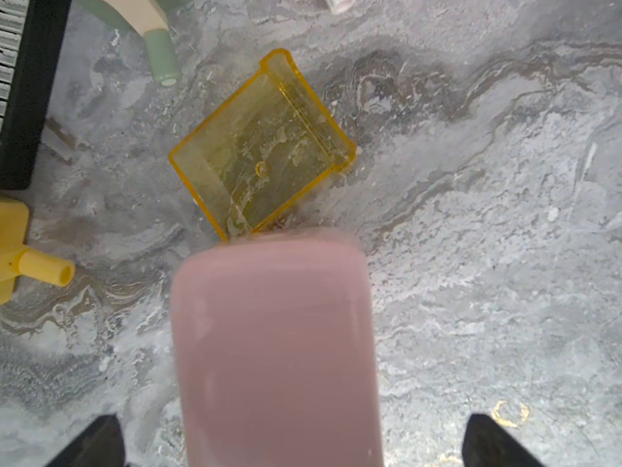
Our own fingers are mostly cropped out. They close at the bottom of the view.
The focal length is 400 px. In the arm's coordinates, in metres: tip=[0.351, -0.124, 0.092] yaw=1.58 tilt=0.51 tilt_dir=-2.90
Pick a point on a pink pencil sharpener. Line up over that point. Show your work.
Pink pencil sharpener: at (269, 297)
Where the gripper would land: (298, 428)
Gap right in the image ≈ -0.008 m
Gap up in the image ≈ 0.030 m
Image right, in the arm's axes = (cos(yaw), sin(yaw)) = (cos(1.58), sin(1.58)) = (-0.009, 1.000)
Image up, in the arm's axes = (-sin(yaw), cos(yaw)) = (-1.000, -0.009)
Move = gap right × image right + gap up × image up = -0.008 × (-0.009, 1.000) + 0.030 × (-1.000, -0.009) = (-0.030, -0.008) m
Target = tip + move = (0.351, -0.124) + (-0.030, -0.008) = (0.321, -0.132) m
Distance to move = √((-0.030)² + (-0.008)²) = 0.031 m
Already lined up (within 0.02 m)? 0.031 ≥ 0.02, so no
